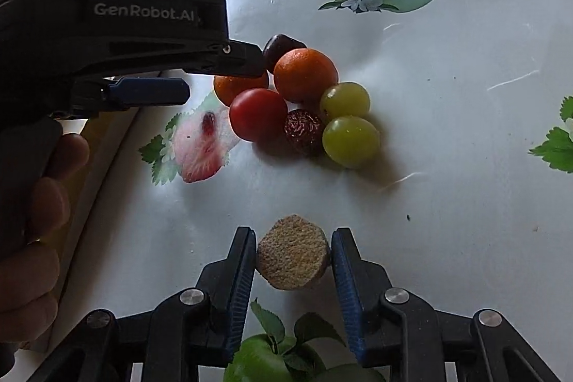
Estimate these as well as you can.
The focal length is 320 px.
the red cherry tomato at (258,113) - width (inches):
1.3
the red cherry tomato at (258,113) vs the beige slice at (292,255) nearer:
beige slice
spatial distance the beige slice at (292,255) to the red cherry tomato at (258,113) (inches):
3.3
